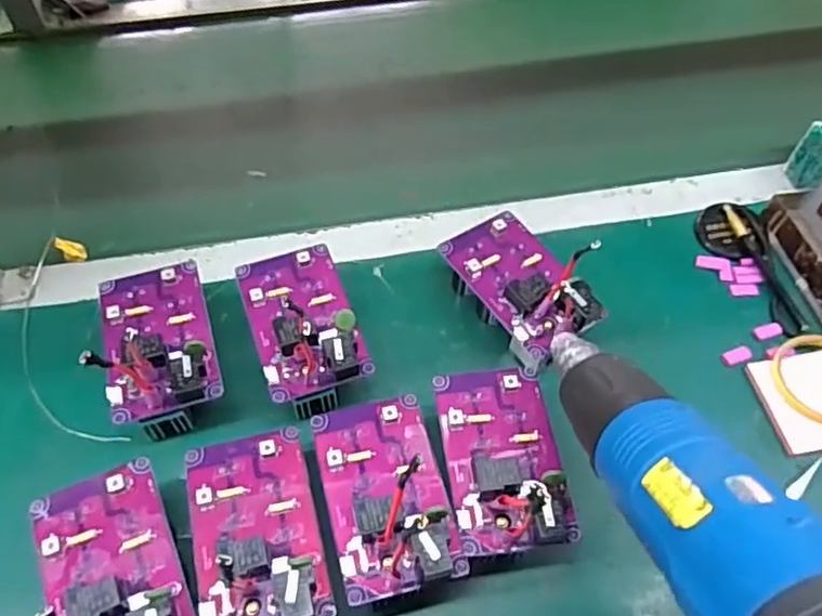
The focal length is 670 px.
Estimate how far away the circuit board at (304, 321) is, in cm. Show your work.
Opposite edges: (283, 254), (330, 410)
True size ≈ 14.0 cm
Size in the image = √((330 − 283)² + (410 − 254)²) = 163 px
Distance = focal length × true size ÷ size in the image = 670 × 14.0 ÷ 163 = 57.5 cm
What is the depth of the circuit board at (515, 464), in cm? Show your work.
Opposite edges: (484, 370), (523, 553)
True size ≈ 13.8 cm
Size in the image = √((523 − 484)² + (553 − 370)²) = 187 px
Distance = focal length × true size ÷ size in the image = 670 × 13.8 ÷ 187 = 49.4 cm
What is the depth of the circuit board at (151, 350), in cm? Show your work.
Opposite edges: (127, 276), (168, 437)
True size ≈ 13.9 cm
Size in the image = √((168 − 127)² + (437 − 276)²) = 166 px
Distance = focal length × true size ÷ size in the image = 670 × 13.9 ÷ 166 = 56.1 cm
